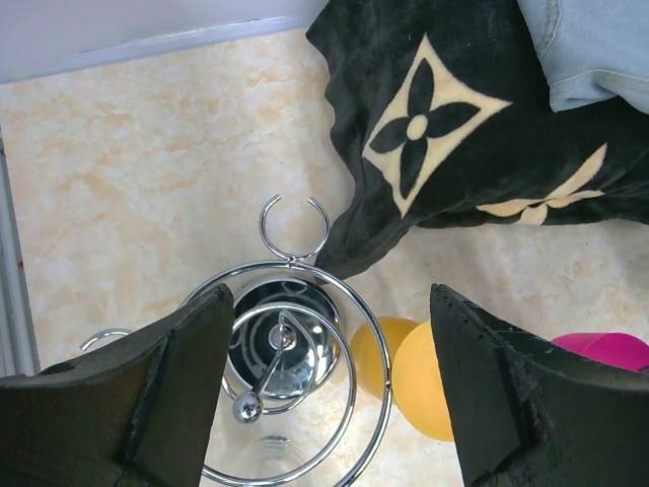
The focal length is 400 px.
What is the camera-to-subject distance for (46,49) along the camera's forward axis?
1.607ft

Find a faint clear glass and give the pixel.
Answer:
(266, 446)

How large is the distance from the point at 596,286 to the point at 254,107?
51.7 cm

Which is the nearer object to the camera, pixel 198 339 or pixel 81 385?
pixel 81 385

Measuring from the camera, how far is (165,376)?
0.295 feet

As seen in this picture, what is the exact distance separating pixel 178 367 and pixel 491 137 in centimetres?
34.3

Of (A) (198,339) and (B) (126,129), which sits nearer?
(A) (198,339)

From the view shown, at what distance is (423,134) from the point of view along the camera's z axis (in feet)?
1.19

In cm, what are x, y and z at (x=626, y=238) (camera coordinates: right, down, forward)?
(41.0, -0.7, 54.1)

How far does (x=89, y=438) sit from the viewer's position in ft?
0.21

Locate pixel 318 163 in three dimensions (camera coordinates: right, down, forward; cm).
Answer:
(-1.4, -10.5, 52.1)

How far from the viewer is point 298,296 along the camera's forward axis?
46.7cm

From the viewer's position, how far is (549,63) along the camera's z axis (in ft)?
1.10

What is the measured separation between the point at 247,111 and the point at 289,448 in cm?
42.4

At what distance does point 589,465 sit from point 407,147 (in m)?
0.33

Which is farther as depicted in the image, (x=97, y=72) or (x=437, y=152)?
(x=97, y=72)

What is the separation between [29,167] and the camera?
1.594 feet

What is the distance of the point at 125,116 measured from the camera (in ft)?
1.67

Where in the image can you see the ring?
(352, 391)
